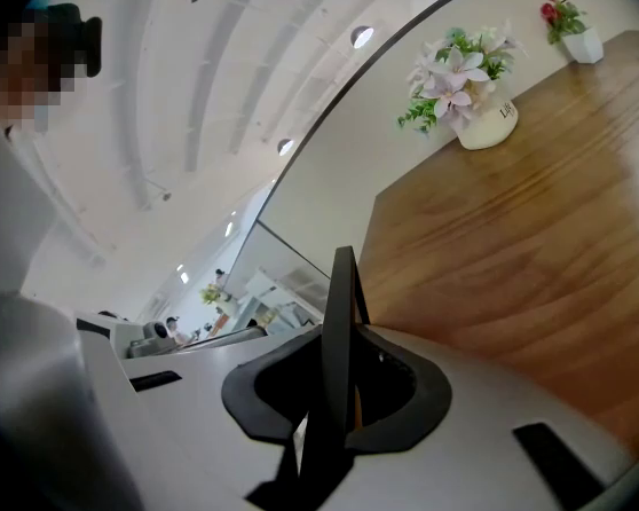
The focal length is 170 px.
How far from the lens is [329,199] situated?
54.4cm

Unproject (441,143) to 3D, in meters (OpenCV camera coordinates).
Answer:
(0.280, -0.258, 0.292)

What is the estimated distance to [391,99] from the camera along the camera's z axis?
0.892 feet

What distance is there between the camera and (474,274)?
0.119 metres

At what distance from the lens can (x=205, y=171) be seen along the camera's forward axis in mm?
3533

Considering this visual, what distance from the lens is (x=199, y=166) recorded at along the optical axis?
11.082ft

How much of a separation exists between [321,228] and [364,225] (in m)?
0.174

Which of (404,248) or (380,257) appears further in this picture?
(380,257)

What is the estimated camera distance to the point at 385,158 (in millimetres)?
379

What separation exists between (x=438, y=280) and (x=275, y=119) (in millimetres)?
5473

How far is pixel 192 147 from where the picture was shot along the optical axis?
2785 millimetres

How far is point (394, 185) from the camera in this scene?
40.1 centimetres

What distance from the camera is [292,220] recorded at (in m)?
0.687

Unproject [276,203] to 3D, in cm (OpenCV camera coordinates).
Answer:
(-17.1, -20.2, 65.2)

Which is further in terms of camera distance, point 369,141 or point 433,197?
point 369,141

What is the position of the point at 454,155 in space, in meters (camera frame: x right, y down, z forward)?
(0.258, -0.192, 0.240)

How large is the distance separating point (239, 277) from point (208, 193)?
325.5cm

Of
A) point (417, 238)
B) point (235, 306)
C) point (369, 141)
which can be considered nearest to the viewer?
point (417, 238)

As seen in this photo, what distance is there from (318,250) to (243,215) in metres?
4.643

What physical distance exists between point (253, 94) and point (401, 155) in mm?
4279

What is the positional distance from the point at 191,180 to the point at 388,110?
457.9cm

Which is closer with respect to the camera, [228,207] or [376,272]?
[376,272]

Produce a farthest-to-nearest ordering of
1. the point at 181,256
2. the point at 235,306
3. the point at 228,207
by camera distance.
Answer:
the point at 228,207 → the point at 181,256 → the point at 235,306
